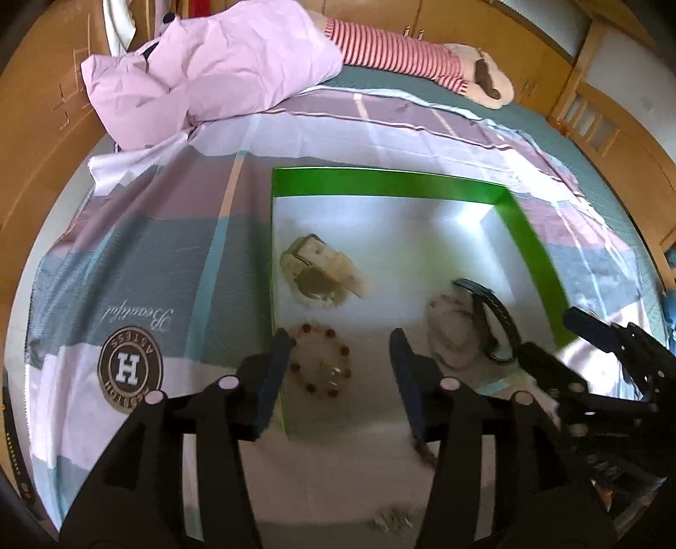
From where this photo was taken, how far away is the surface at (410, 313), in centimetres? Somewhere near 23.7 centimetres.
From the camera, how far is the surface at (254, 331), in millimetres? Depth: 208 millimetres.
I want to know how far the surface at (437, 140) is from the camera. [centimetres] Somewhere near 43.8 centimetres.
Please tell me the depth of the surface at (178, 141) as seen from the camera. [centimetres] The depth is 28.5 centimetres.
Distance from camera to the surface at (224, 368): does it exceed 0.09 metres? Yep
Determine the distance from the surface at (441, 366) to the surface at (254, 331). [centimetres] My estimate is 17.0 centimetres.
